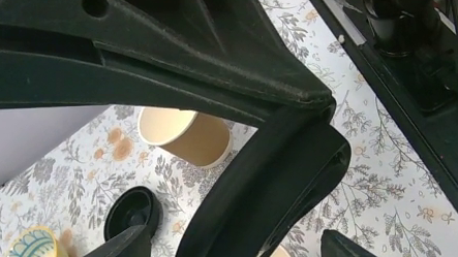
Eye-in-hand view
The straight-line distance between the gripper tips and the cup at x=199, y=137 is 31.4 centimetres.
